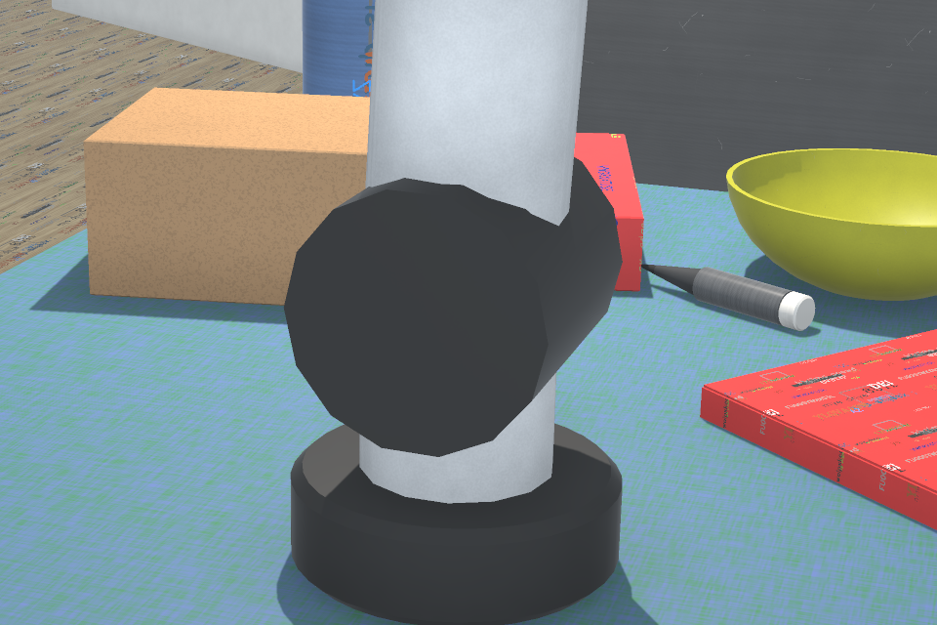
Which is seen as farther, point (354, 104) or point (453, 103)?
point (354, 104)

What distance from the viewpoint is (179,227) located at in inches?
35.85

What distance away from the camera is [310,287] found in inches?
23.28

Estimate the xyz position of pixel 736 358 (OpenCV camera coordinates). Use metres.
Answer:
(0.123, 0.021, 0.861)

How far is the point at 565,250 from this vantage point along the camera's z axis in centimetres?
59.7

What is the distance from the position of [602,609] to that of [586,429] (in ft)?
0.526

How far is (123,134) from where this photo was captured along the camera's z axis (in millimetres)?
915

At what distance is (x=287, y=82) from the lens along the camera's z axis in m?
4.788

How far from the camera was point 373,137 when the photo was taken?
600 mm

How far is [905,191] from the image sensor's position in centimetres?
103.4

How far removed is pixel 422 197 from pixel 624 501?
0.612ft

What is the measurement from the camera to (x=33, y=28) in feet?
17.832

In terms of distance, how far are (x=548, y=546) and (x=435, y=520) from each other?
0.121 ft

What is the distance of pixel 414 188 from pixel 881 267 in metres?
0.397

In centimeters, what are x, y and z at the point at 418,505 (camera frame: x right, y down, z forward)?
(-1.6, 6.3, 61.3)

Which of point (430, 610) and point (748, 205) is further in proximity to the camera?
point (748, 205)

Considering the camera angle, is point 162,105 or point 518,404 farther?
point 162,105
